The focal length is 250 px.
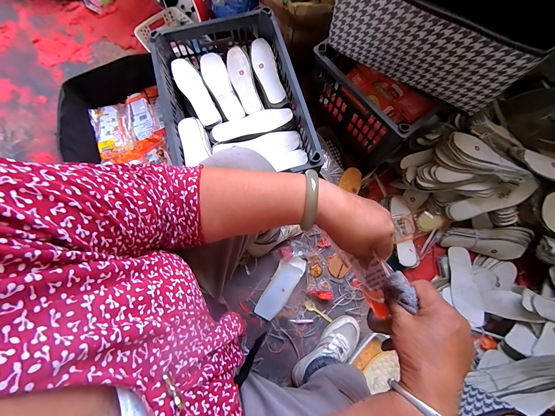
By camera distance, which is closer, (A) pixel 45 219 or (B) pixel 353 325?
(A) pixel 45 219

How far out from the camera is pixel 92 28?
1.088 metres

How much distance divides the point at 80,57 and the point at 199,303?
123.5cm

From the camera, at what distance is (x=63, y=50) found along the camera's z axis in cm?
103.2

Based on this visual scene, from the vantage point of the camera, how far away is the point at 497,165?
0.667m

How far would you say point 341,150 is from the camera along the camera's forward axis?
0.888 meters

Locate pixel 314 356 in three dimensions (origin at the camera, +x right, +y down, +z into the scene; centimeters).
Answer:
(10.0, 40.3, 68.1)

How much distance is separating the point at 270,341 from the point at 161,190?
0.641m

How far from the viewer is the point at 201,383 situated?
0.233 meters

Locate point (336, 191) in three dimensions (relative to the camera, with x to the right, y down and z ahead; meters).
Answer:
(0.071, -0.020, 0.298)

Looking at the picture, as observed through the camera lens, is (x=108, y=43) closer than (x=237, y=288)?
No

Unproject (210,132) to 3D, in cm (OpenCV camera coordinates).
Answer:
(-19.0, -21.5, 71.2)

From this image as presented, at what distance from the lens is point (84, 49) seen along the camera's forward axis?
100.6 cm

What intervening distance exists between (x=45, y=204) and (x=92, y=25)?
4.476ft

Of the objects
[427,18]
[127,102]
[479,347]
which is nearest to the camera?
[427,18]

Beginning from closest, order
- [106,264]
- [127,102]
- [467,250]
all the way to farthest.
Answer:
1. [106,264]
2. [467,250]
3. [127,102]

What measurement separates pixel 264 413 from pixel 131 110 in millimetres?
974

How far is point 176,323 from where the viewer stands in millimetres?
240

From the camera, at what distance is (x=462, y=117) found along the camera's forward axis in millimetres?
693

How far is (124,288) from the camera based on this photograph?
214mm

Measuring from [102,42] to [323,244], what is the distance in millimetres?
1197

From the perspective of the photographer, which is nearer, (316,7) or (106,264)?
(106,264)

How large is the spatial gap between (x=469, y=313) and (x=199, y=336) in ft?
2.624
